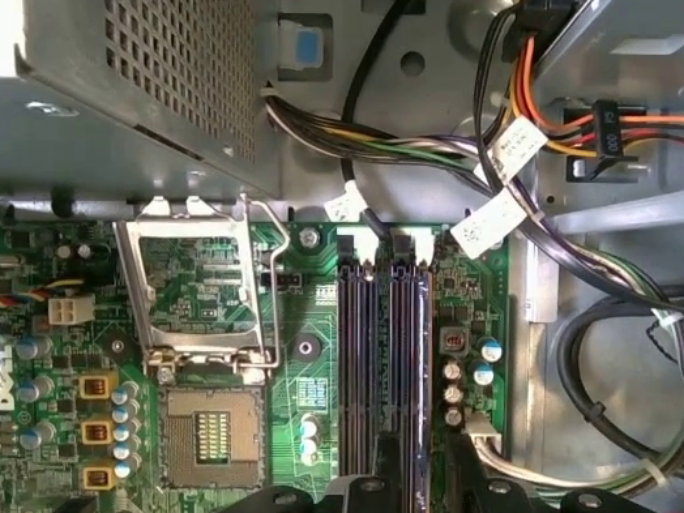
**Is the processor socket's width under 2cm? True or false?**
false

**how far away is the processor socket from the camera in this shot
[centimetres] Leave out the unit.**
20.7

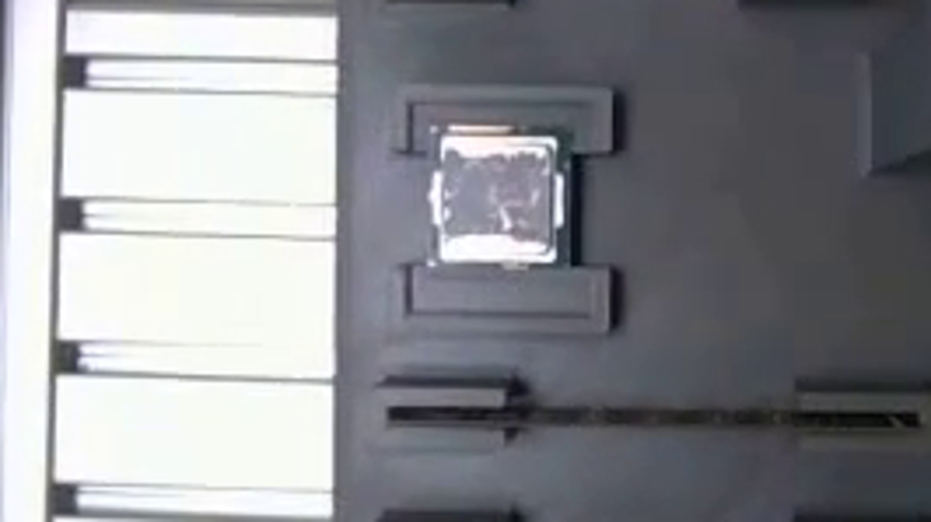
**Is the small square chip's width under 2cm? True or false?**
false

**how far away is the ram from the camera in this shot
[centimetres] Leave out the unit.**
37.0

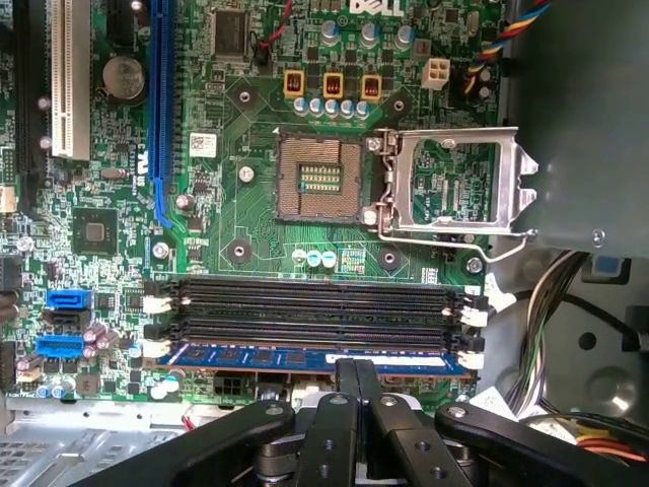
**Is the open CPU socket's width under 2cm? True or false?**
false

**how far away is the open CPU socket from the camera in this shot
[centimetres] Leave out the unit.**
19.7

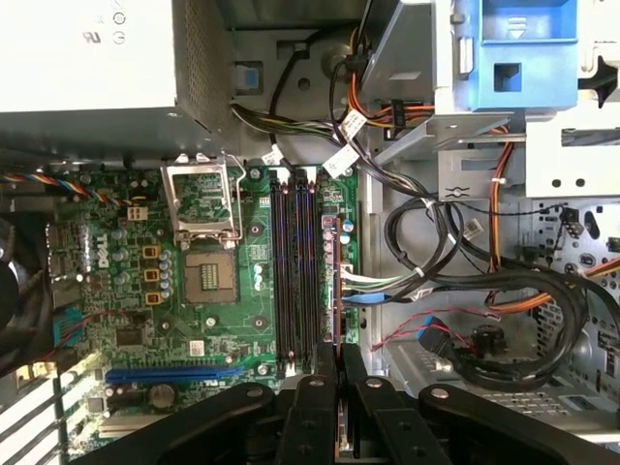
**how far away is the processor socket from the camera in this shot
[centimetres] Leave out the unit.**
30.4

